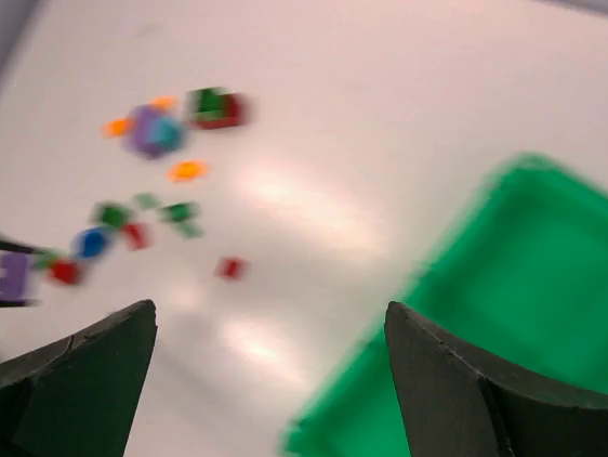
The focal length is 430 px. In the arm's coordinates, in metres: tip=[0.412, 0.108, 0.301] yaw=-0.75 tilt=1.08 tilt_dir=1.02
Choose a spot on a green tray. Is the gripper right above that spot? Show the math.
Green tray: at (537, 253)
Where the gripper would land: (387, 322)
Error right in the image ≈ 0.134 m
Error up in the image ≈ 0.060 m
Image right, in the arm's axes = (cos(yaw), sin(yaw)) = (cos(-0.75), sin(-0.75)) = (0.732, -0.682)
Image up, in the arm's axes = (-sin(yaw), cos(yaw)) = (0.682, 0.732)
Move = error right · image right + error up · image up = 0.134 · (0.732, -0.682) + 0.060 · (0.682, 0.732) = (0.139, -0.047) m
Goal = tip + move = (0.412, 0.108) + (0.139, -0.047) = (0.551, 0.061) m
Distance to move = √(0.139² + (-0.047)²) = 0.147 m
Lined up (within 0.02 m)? 0.147 ≥ 0.02, so no
